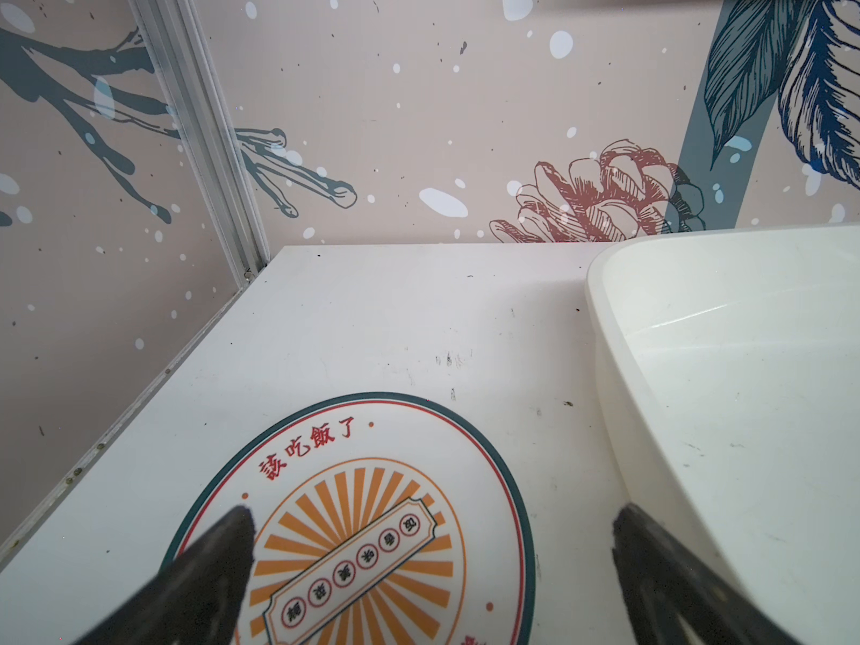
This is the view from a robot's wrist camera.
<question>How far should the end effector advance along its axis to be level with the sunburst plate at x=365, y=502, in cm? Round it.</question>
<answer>8 cm from the fingertips.</answer>
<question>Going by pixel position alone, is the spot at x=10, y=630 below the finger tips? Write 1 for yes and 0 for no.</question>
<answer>1.</answer>
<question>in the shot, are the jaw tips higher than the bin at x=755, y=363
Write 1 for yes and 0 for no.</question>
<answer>0.</answer>
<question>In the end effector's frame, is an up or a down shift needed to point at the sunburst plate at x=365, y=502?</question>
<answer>Shift down.</answer>
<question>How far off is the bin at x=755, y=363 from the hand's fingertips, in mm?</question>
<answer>Around 306 mm to the bin at x=755, y=363.</answer>
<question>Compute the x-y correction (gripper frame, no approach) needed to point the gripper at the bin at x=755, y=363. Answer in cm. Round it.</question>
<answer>The gripper should go 25 cm right and 7 cm down.</answer>
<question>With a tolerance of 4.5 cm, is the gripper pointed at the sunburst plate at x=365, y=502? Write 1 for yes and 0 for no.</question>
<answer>0</answer>
